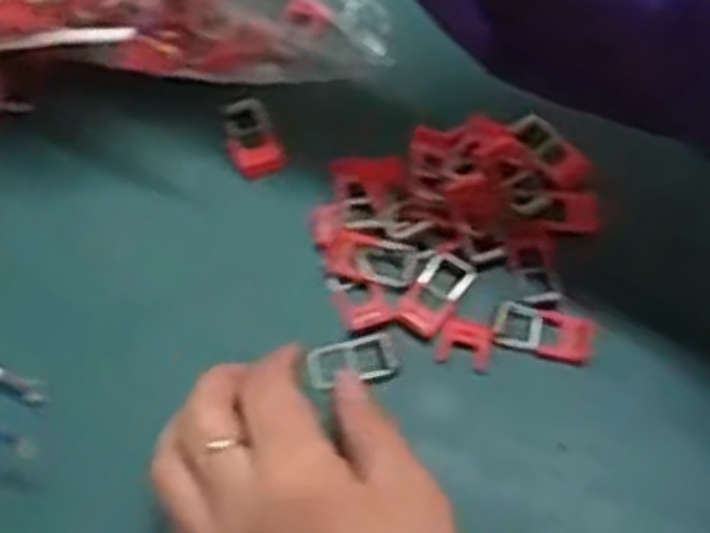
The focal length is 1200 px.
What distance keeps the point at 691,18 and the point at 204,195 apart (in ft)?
0.716

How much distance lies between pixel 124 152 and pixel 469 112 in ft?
0.500

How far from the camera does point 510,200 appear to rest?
1.635ft

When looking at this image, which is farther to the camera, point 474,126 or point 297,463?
point 474,126

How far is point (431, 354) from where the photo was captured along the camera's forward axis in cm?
47.5

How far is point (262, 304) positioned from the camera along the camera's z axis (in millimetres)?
502

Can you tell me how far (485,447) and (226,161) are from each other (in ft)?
0.528

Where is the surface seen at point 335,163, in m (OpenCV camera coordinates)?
(-0.009, -0.044, 0.511)

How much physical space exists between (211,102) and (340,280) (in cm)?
10.6

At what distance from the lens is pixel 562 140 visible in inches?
20.29

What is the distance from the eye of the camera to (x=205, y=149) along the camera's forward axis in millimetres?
517

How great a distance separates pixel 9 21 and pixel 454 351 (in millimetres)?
221

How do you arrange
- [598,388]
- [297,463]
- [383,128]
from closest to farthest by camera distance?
[297,463] → [598,388] → [383,128]

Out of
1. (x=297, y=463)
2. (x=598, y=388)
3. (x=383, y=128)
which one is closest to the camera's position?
(x=297, y=463)

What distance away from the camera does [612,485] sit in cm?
45.9

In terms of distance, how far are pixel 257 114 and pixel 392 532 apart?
20.7 centimetres

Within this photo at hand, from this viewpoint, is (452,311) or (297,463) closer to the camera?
(297,463)

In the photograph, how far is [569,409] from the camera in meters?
0.469

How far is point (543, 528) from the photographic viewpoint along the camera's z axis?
452 mm

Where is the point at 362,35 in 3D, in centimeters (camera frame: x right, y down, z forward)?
(0.4, -10.4, 53.3)

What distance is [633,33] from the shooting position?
0.392 m

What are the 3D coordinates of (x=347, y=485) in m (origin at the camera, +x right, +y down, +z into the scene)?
(-0.003, 0.069, 0.391)
